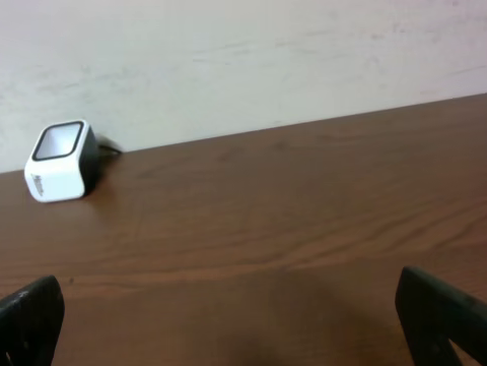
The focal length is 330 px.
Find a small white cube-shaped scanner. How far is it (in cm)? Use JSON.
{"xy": [61, 168], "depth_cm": 47.3}
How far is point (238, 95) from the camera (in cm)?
57.2
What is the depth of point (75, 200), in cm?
49.4
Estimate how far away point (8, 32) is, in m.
0.514
